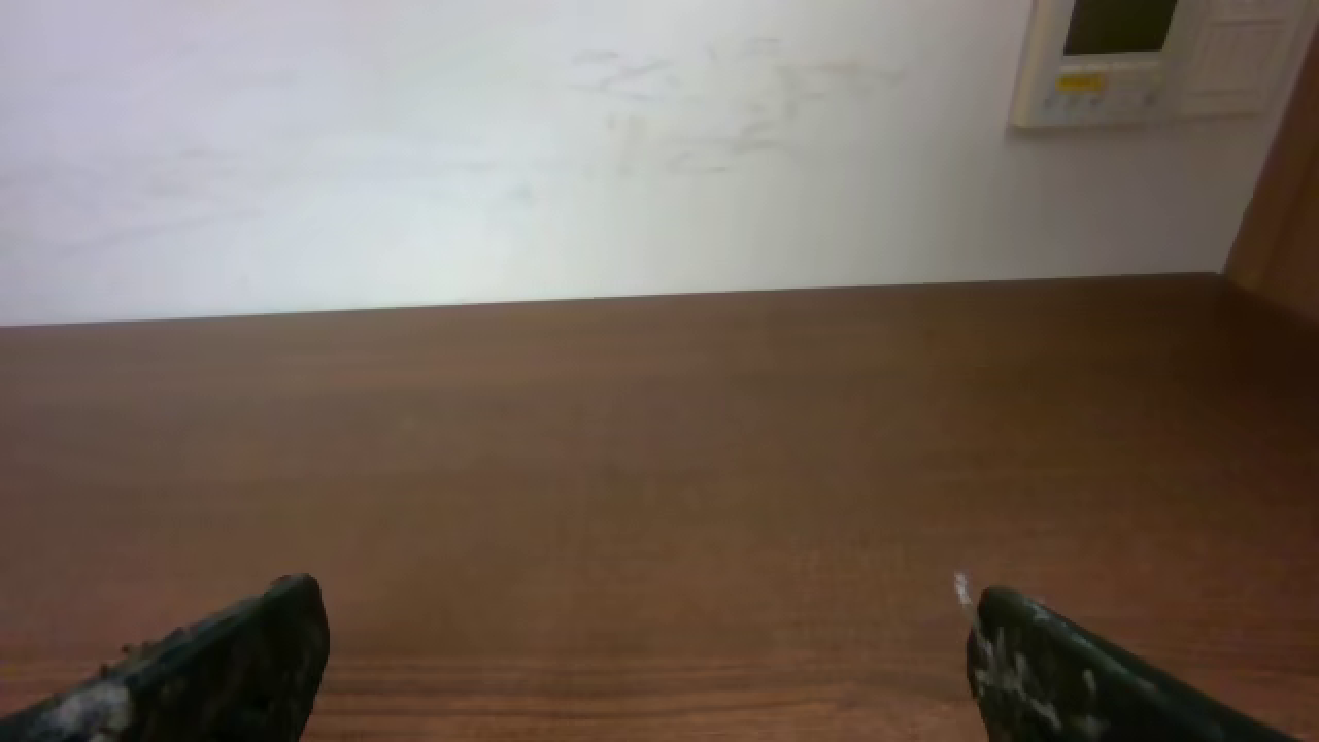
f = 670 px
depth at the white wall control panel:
54 centimeters
